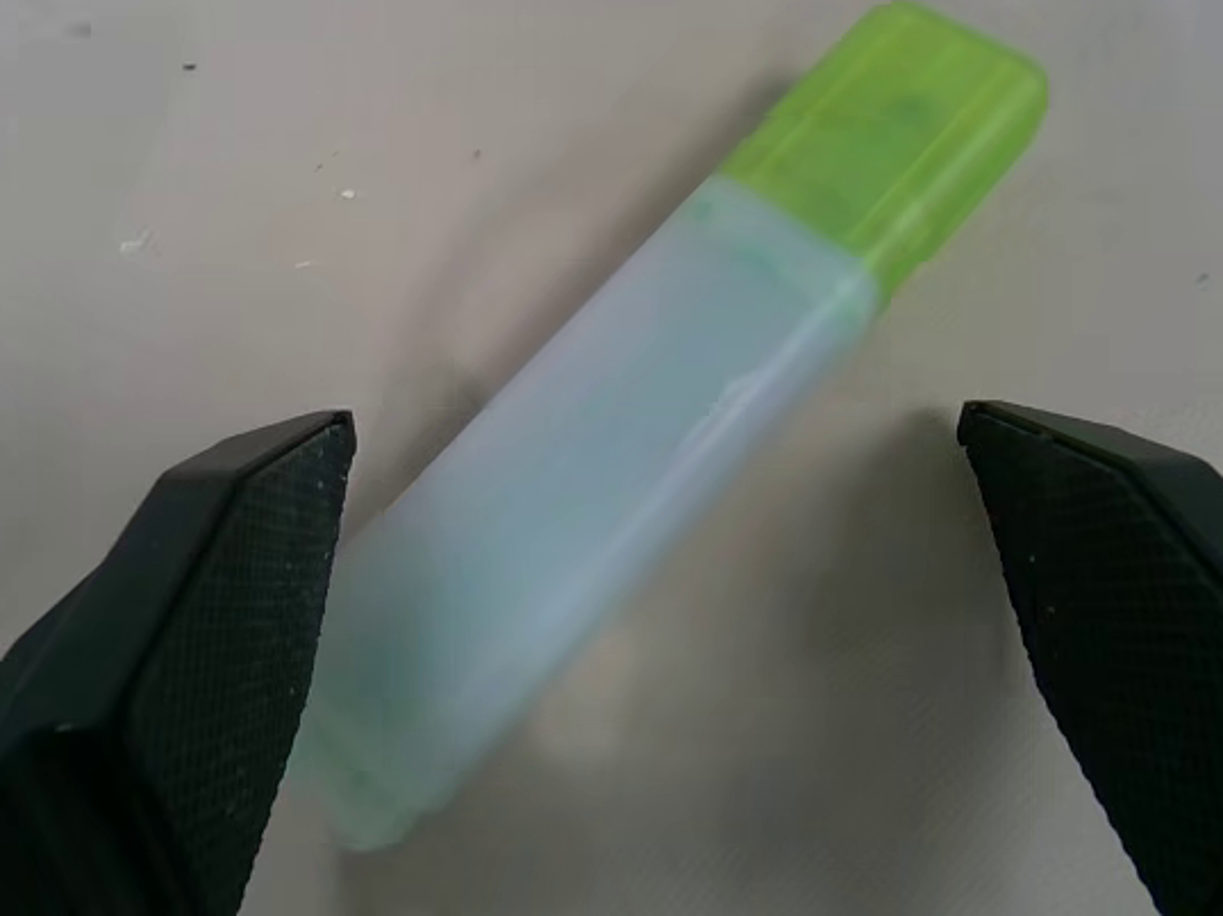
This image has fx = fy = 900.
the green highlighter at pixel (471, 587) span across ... 0.9 in
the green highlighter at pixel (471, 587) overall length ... 4.3 in
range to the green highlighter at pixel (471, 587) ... 3.5 in
